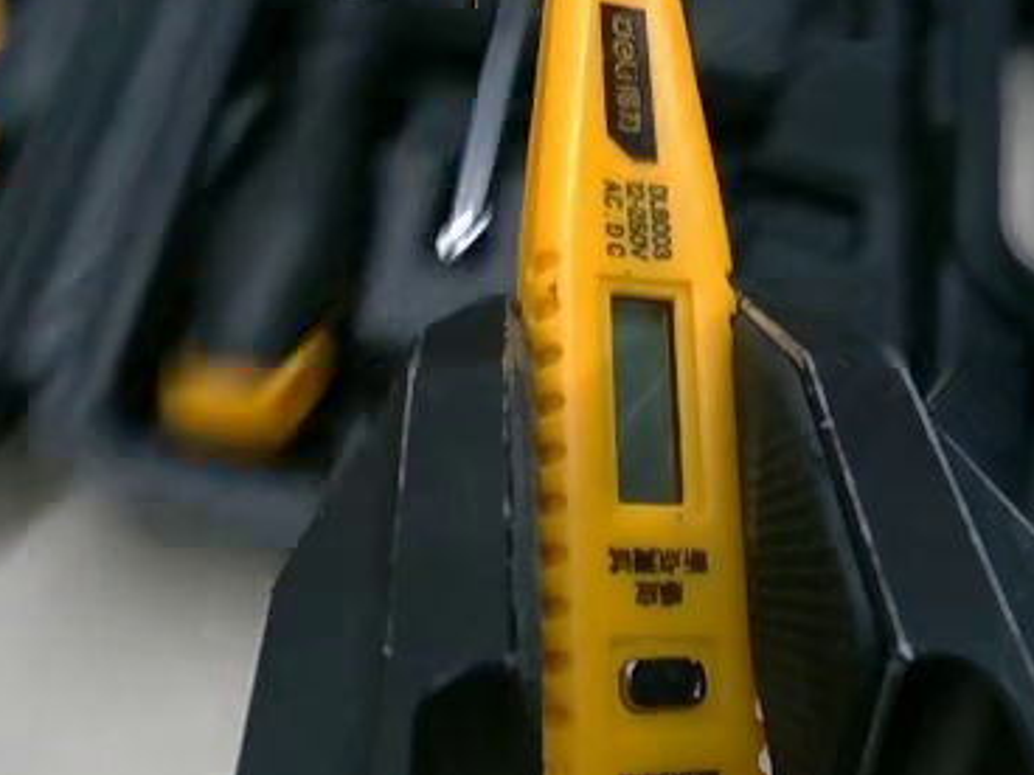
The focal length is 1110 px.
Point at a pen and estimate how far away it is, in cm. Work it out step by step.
Location: (642, 442)
Edge pixels: (530, 371), (730, 368)
Span in pixels = sqrt((730 - 530)^2 + (371 - 368)^2) = 200 px
True span: about 1.6 cm
Depth = focal length * true span / span in pixels = 1110 * 1.6 / 200 = 8.9 cm
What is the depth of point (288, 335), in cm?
17.5
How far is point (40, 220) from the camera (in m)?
0.18
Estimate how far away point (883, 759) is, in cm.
6.1
